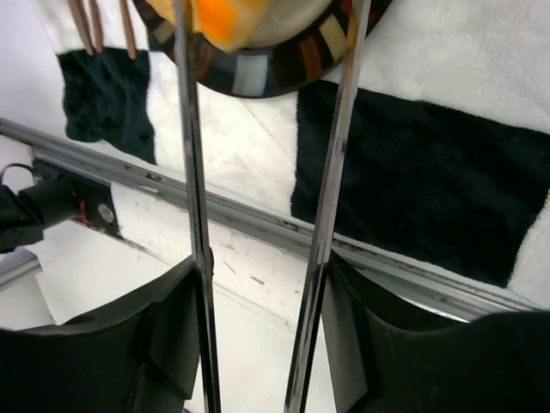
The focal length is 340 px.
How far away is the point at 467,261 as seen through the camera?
218 millimetres

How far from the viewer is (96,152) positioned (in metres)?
0.432

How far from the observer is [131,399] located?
6.8 cm

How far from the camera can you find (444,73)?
18.1 centimetres

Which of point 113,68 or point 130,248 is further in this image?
point 130,248

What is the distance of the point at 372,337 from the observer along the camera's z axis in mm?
64

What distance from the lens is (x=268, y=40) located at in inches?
8.75

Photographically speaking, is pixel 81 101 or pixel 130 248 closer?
pixel 81 101

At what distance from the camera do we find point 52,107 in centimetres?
43.6

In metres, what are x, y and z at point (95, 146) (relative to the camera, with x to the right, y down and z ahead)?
(-0.228, -0.078, 0.425)

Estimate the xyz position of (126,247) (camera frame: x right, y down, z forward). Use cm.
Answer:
(-22.2, 5.7, 50.1)

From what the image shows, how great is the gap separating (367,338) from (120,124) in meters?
0.356

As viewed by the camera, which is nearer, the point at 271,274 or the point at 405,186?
the point at 405,186

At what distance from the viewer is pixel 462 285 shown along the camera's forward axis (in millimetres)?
236

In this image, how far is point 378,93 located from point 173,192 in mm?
259

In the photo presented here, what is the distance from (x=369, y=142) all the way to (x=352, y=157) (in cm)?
1.6

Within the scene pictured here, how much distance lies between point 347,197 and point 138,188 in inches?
10.91

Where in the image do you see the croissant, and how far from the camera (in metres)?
(226, 15), 0.181 metres
